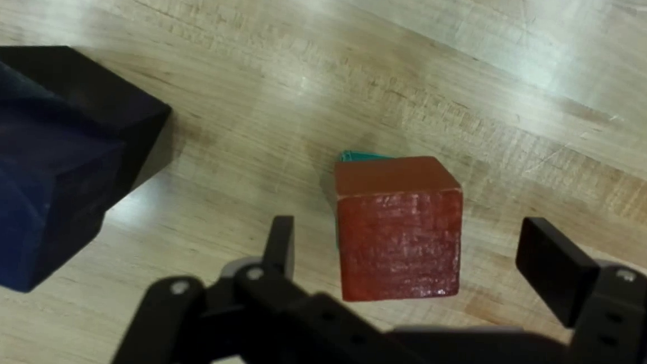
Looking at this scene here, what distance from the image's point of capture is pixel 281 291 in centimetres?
10.5

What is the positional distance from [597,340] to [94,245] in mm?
281

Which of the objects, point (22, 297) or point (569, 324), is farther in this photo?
point (22, 297)

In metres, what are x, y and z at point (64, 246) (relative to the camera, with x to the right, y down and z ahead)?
(-0.102, 0.025, 0.164)

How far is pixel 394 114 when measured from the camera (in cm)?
24.7

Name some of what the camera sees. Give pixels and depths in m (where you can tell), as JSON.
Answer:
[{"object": "orange block", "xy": [399, 241], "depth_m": 0.172}, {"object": "green cube", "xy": [363, 156]}, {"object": "blue block", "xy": [12, 219], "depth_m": 0.141}]

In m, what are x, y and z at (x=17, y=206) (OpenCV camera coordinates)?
(-0.102, 0.008, 0.140)

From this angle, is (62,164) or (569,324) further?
(62,164)

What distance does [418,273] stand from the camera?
0.577 ft

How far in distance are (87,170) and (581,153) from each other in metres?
0.269

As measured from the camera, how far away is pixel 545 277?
0.139m

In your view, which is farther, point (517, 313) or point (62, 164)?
point (517, 313)

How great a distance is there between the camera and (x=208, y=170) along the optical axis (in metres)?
0.257

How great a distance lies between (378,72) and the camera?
0.239 metres

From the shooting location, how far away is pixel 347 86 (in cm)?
24.1

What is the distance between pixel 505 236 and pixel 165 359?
245mm

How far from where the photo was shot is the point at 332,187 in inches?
10.23

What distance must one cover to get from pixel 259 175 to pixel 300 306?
0.173m
